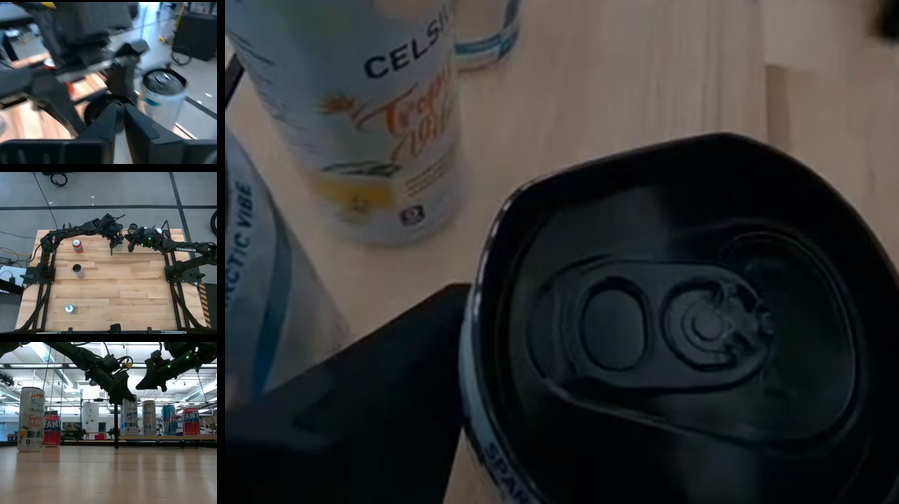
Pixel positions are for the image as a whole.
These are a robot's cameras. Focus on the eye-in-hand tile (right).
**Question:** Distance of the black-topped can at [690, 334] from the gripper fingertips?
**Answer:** 1.0 in from the fingertips.

